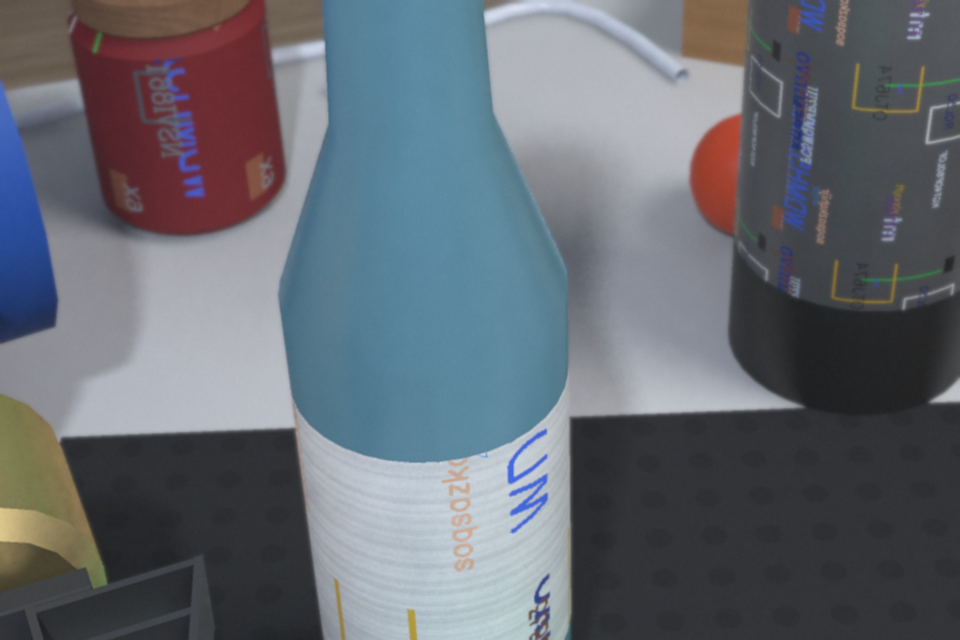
the surface at column 133, row 125-the surface at column 351, row 45 closer to camera = The surface at column 351, row 45
farther one between the surface at column 476, row 33 and the surface at column 857, row 45 = The surface at column 857, row 45
camera range to the surface at column 402, row 591 = 377 millimeters
further back: the surface at column 928, row 65 or the surface at column 507, row 586 = The surface at column 928, row 65
